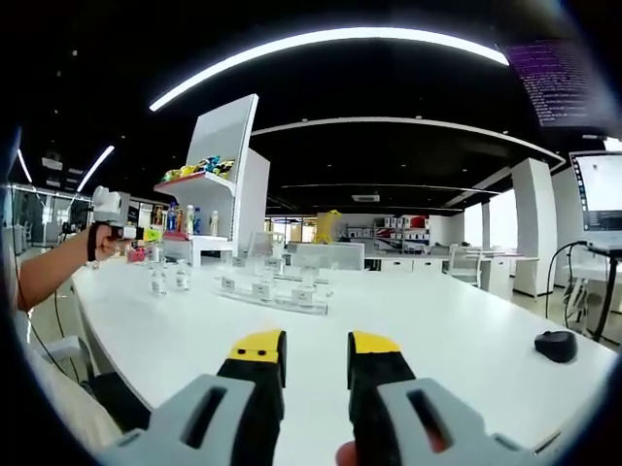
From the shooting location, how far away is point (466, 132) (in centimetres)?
252.4

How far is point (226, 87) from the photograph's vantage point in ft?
7.084

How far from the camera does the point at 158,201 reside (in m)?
5.203

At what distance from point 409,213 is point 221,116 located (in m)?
5.295

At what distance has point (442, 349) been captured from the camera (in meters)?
0.245

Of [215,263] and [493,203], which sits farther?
[493,203]

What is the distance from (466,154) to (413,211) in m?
2.464

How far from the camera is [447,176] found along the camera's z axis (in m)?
4.242

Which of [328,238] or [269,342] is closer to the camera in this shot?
[269,342]

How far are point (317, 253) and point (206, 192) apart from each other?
908 mm

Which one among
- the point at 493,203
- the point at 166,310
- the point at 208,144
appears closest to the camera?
the point at 166,310

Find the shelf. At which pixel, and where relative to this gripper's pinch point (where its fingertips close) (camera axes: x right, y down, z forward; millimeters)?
(220, 184), offset (-640, -368, 1045)

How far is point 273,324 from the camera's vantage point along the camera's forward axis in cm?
37.1

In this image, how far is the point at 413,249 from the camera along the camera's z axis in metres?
5.356

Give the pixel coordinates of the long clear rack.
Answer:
[273, 286]

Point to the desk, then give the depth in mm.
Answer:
(437, 319), 376 mm

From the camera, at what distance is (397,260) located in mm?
2410

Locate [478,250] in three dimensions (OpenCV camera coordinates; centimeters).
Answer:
(201.4, 21.5, 200.2)

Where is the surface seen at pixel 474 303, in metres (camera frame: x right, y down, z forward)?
(0.457, 0.204, 0.447)

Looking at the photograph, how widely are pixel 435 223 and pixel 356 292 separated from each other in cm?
574.7
